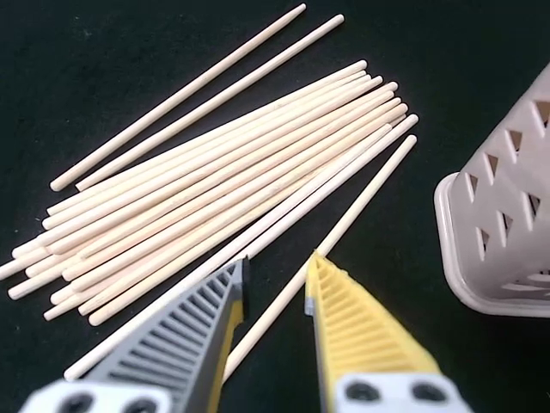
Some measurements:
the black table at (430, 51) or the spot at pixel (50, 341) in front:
the spot at pixel (50, 341)
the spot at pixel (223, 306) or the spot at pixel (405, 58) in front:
the spot at pixel (223, 306)
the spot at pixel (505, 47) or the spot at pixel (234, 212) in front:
the spot at pixel (234, 212)
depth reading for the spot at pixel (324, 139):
20.6 centimetres
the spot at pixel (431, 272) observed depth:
18.4 centimetres
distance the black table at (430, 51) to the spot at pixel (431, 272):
14.4 centimetres
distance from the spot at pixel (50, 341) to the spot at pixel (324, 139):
15.8 centimetres
